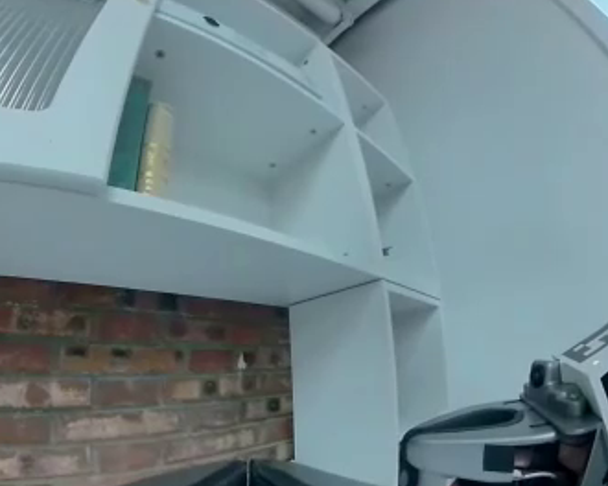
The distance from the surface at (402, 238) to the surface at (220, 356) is 57 centimeters.
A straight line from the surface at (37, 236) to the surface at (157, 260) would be 15 centimeters long.
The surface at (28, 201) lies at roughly 17 centimeters from the camera.
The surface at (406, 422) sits 60 centimeters from the camera.
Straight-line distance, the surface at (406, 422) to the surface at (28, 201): 81 centimeters.
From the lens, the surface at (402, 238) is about 79 centimeters away.
